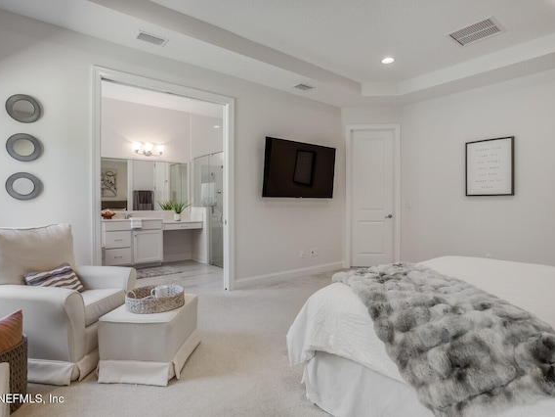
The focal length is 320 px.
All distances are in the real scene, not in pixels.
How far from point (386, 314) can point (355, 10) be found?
264 centimetres

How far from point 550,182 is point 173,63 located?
14.4 feet

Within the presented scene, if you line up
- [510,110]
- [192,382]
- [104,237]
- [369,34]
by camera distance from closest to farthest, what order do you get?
[192,382]
[369,34]
[510,110]
[104,237]

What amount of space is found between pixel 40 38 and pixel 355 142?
409 centimetres

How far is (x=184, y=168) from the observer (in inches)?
240

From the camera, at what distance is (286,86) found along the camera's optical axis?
4159 millimetres

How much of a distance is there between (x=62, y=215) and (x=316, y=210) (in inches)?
126

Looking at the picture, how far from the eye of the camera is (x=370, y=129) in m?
5.05

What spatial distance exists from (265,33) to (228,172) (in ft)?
5.06

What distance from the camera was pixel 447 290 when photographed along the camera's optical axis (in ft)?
5.07

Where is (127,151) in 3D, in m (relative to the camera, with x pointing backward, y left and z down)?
(-5.57, 2.66, -1.01)

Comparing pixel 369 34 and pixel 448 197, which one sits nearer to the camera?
pixel 369 34

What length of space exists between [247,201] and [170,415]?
2.69 meters

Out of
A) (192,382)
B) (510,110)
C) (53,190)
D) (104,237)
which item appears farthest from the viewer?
(104,237)

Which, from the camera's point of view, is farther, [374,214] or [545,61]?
[374,214]

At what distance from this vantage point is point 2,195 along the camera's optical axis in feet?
8.18

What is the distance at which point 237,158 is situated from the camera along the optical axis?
3.93m

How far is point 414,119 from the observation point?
484 cm

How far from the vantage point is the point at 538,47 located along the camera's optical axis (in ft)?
11.0

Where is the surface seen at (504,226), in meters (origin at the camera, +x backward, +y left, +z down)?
(-4.00, -2.81, 0.22)

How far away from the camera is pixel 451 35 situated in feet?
10.7

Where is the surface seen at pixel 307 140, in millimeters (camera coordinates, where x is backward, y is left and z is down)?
(-4635, -431, -990)

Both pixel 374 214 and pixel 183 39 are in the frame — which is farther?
pixel 374 214
